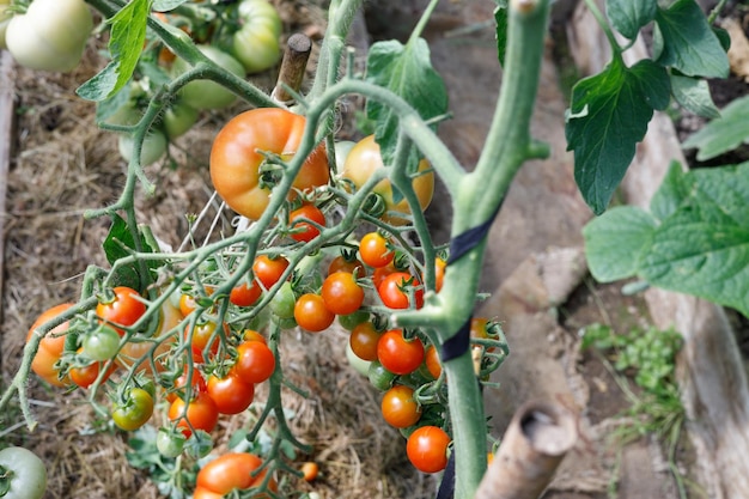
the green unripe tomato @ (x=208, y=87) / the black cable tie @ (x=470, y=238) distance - 52.6 cm.
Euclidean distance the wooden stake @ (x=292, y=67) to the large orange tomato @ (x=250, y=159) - 12.9 cm.
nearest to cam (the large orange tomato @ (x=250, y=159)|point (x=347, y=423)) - The large orange tomato @ (x=250, y=159).
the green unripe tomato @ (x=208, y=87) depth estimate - 103.6 cm.
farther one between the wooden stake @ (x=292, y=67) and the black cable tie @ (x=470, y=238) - The wooden stake.
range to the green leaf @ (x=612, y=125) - 77.1 cm.
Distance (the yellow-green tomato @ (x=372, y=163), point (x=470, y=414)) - 25.0 cm.
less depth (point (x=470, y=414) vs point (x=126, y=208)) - Point (x=470, y=414).
